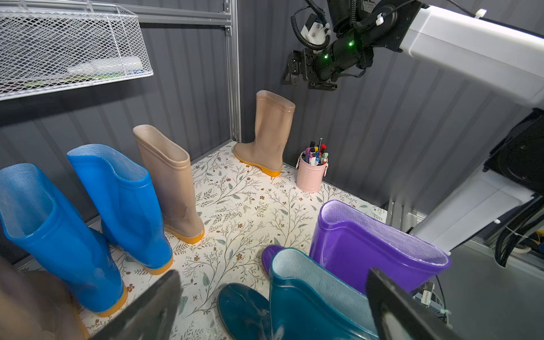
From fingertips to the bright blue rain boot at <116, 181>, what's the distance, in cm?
34.0 cm.
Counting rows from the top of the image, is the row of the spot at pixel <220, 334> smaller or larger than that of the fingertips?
Larger.
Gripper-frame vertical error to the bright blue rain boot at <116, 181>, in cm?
Down by 7.0 cm.
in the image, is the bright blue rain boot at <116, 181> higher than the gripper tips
Yes.
